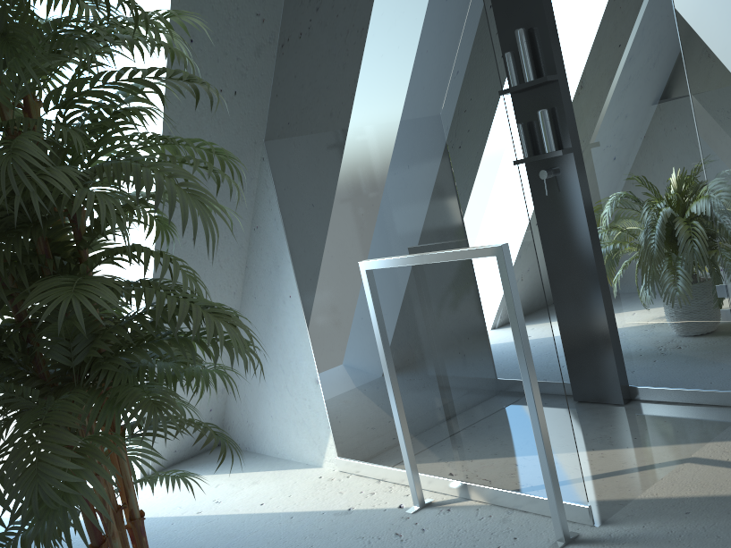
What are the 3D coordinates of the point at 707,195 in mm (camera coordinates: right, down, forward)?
(1232, -284, 2838)

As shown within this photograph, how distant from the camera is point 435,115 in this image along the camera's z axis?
2.38 m

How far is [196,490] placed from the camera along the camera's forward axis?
342 cm

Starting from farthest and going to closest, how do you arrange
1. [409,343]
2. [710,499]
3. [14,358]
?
[409,343] > [710,499] > [14,358]

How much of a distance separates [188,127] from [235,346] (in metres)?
1.58

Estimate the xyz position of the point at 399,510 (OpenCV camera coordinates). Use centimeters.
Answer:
(12, 81, 272)

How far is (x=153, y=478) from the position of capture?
6.91ft

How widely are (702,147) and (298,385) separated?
1822mm

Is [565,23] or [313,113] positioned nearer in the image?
[313,113]

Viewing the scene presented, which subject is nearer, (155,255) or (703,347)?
(155,255)

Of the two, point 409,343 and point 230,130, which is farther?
point 230,130

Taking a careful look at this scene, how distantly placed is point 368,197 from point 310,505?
1.17m

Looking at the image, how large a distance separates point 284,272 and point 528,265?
4.10 feet

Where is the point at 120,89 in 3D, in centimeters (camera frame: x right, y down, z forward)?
(-55, -41, 177)

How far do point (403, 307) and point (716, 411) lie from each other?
4.16 ft

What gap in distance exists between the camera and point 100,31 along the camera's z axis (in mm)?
1795

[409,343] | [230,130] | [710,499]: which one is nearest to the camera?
[710,499]

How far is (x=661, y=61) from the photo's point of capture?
285 cm

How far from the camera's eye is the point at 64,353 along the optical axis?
65.4 inches

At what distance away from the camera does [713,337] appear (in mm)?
2951

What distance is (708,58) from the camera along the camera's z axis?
7.59 feet

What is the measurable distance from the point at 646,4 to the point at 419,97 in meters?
1.05

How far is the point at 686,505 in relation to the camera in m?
2.28
